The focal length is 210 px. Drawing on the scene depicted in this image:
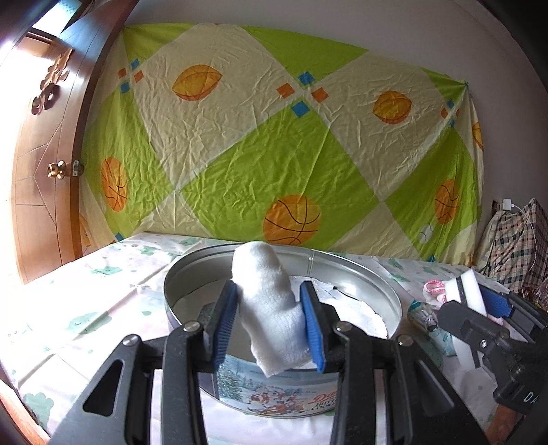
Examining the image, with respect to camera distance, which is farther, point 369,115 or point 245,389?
point 369,115

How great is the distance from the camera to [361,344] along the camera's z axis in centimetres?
6.6

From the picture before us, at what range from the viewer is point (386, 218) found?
0.547 metres

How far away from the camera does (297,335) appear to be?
0.096 meters

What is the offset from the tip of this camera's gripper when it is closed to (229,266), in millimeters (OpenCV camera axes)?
(-61, 17, 205)

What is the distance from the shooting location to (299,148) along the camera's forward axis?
487mm

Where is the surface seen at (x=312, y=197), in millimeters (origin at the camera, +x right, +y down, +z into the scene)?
(113, -93, 517)

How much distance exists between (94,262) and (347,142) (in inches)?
25.66

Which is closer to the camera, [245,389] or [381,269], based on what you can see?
[245,389]

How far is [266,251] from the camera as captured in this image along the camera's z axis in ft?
0.421

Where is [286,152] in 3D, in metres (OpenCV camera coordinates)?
(0.047, -0.202, 0.490)

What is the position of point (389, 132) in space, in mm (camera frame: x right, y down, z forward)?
(344, -288, 466)

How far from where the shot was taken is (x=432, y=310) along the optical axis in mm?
201

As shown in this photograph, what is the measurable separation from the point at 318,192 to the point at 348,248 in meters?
0.193

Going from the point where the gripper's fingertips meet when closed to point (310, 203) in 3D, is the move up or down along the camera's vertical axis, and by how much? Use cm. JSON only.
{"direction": "up", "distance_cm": 11.4}

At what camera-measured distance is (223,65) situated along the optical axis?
1.414 ft

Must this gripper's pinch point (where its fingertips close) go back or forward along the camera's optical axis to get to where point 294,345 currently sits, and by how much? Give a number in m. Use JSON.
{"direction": "back", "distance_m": 0.036}

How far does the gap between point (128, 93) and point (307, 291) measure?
0.744 metres

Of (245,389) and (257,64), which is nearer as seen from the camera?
(245,389)

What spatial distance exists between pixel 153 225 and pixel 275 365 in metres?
0.583

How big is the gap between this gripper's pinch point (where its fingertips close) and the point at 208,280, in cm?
20.5

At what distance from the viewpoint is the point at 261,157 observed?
1.622 ft

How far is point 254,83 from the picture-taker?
1.462ft

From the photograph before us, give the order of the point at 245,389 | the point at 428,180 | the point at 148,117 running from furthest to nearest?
the point at 428,180
the point at 148,117
the point at 245,389

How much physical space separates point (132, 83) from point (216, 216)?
543mm

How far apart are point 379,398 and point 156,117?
2.381ft

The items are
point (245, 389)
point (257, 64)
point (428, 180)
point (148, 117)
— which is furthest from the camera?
point (428, 180)
